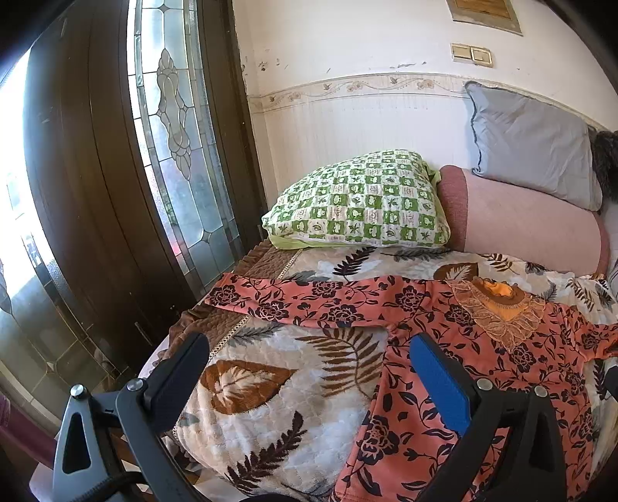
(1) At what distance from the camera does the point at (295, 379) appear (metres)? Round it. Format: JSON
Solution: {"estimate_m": 0.35}
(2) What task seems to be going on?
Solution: Handling or folding a garment
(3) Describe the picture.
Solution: Two black gripper jaws, one with a blue pad, reach over a bed where a coral dress with dark flowers lies on a leaf-patterned cover, with pillows behind it and leaded glass panels in dark frames on the left.
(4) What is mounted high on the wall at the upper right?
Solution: A pair of light switches
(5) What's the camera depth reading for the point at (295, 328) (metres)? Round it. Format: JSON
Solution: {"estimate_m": 0.45}
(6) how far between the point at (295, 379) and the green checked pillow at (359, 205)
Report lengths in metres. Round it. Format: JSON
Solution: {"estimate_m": 0.45}
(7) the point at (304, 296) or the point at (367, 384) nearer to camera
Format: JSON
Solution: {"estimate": "point at (367, 384)"}
